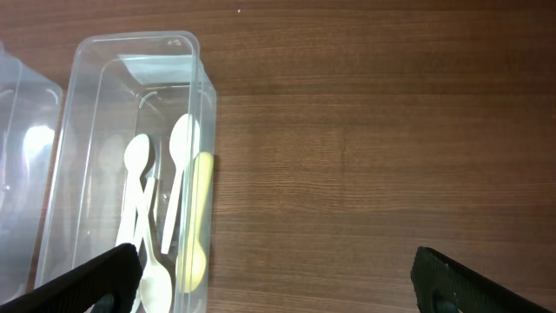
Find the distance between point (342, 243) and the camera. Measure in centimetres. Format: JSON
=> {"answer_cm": 32.0}
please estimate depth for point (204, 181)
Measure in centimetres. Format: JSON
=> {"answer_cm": 33.6}
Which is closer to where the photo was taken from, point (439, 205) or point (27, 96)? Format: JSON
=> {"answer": "point (439, 205)"}
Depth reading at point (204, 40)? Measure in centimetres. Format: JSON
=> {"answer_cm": 39.3}
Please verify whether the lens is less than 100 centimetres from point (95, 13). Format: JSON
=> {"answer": true}
